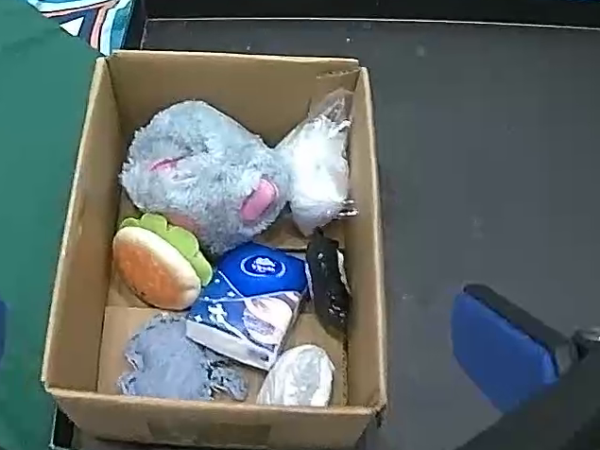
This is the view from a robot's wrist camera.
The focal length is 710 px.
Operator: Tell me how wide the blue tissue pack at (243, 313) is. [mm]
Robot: Approximately 52 mm.
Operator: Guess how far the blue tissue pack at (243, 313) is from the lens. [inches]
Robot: Approximately 14.7 in.
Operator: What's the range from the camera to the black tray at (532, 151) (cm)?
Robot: Approximately 47.9 cm.
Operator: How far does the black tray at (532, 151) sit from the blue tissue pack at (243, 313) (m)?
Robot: Approximately 0.252 m.
